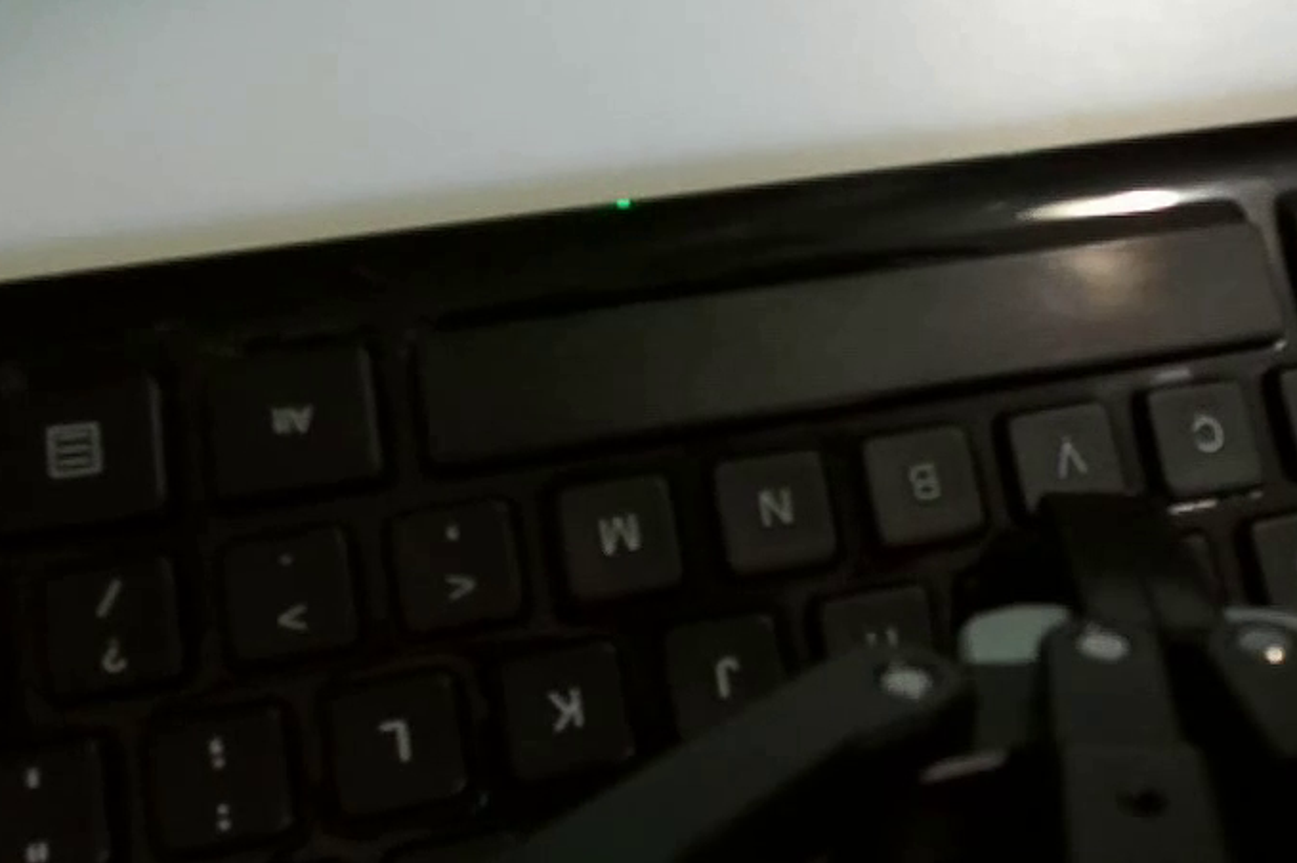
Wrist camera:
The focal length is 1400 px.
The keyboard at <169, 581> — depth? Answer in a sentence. From where the picture was taken, the keyboard at <169, 581> is about 16.3 cm away.
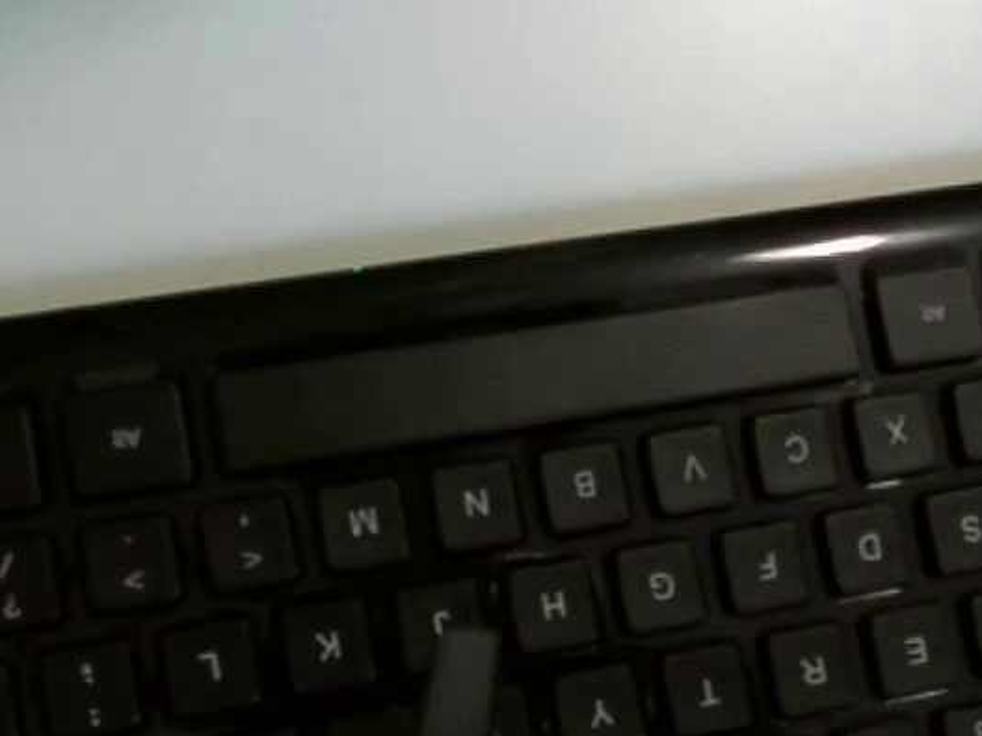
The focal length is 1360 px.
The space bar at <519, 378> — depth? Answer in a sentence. From where the picture was taken, the space bar at <519, 378> is about 23.5 cm away.
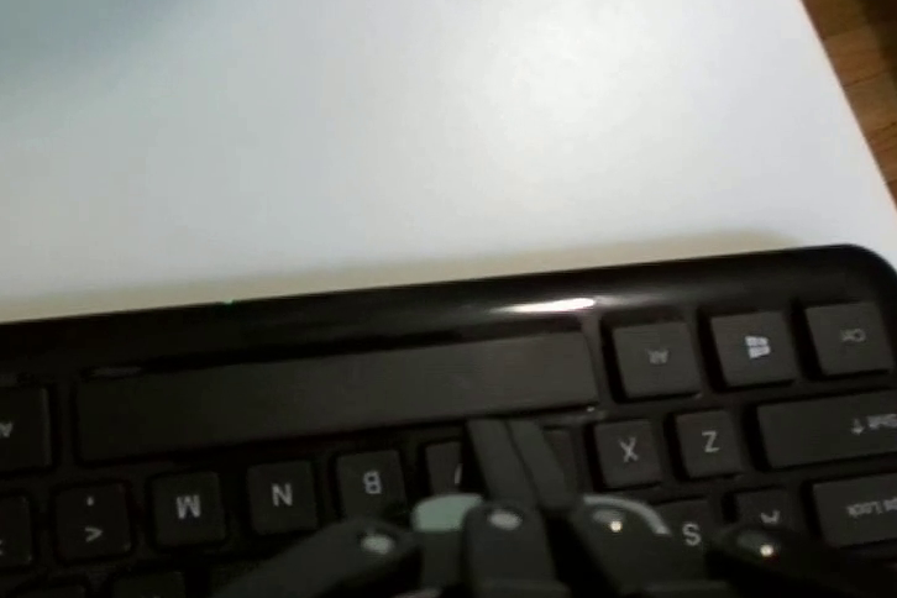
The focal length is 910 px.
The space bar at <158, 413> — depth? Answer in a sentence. From where the picture was taken, the space bar at <158, 413> is about 19.0 cm away.
